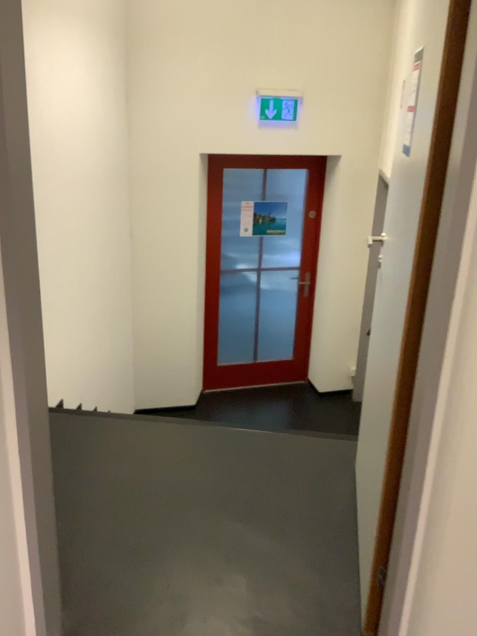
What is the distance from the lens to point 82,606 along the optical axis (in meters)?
1.90

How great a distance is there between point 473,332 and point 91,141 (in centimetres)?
301

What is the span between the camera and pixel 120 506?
7.70ft

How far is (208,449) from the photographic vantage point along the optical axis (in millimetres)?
2758

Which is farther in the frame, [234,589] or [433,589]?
[234,589]

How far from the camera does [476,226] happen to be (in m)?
1.13

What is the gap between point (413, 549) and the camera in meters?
1.43

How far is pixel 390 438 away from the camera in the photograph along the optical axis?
160 cm

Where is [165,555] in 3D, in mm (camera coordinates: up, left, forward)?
(-808, 248, 2113)

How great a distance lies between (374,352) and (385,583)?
0.71 m

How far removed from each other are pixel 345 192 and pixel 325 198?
17 centimetres

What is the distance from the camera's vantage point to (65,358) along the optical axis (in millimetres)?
3633

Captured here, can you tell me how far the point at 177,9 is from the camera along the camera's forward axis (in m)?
4.07

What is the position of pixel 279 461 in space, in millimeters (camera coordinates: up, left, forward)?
(-624, -181, 2692)

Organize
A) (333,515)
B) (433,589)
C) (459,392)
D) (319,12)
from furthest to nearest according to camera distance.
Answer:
(319,12) → (333,515) → (433,589) → (459,392)

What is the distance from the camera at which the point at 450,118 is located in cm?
129

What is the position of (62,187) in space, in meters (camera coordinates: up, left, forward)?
(0.71, 0.95, 3.31)

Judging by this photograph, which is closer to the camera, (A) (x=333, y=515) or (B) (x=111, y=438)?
(A) (x=333, y=515)

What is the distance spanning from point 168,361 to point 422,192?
12.2ft

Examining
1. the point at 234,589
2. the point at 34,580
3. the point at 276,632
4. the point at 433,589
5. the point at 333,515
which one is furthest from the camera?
the point at 333,515

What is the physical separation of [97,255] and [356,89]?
93.5 inches

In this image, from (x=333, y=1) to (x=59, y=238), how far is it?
2666mm

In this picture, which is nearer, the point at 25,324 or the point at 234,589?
the point at 25,324
